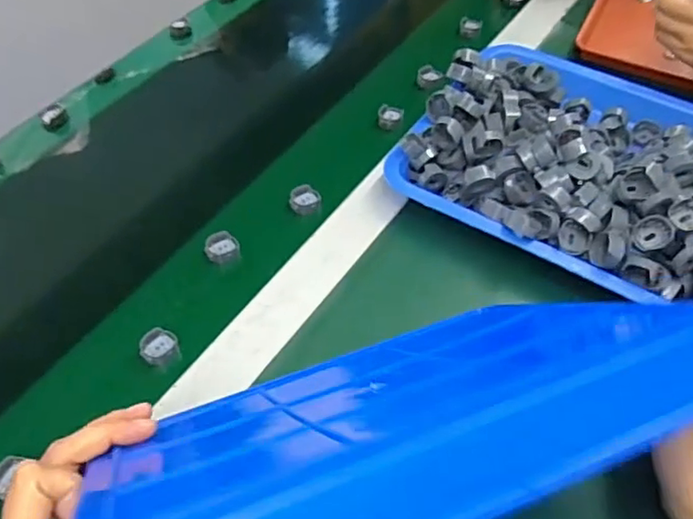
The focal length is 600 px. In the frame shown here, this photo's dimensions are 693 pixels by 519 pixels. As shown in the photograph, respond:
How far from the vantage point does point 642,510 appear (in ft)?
1.308

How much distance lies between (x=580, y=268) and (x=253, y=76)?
114.2cm

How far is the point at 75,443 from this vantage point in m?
0.313

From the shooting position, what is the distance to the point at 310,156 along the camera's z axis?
0.619 m

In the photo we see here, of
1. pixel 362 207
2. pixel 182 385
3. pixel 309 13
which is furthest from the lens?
pixel 309 13

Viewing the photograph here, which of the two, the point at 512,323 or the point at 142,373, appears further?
the point at 142,373

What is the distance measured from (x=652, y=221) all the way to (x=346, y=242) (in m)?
0.246

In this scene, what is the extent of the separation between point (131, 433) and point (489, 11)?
71.4 cm

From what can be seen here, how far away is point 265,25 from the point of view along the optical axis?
55.74 inches

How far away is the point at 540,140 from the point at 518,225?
7.9cm

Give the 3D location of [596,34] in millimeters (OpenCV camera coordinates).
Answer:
(292, -262, 725)

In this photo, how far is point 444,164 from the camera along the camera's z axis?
553 millimetres

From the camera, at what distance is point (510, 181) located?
1.718 ft

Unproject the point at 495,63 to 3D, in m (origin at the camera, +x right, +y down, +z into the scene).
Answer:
(0.153, -0.201, 0.632)

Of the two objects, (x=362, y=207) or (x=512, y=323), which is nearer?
(x=512, y=323)

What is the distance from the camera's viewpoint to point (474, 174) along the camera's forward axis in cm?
52.8

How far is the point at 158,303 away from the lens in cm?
50.9

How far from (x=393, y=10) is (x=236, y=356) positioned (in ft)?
3.657

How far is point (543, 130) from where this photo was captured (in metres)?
0.564

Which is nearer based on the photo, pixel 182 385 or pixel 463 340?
pixel 463 340

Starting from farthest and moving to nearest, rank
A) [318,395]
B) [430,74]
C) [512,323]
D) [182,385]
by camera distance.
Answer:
[430,74] → [182,385] → [512,323] → [318,395]

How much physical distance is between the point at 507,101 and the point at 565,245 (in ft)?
0.526

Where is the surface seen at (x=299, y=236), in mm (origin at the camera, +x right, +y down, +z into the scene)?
(-45, -21, 562)
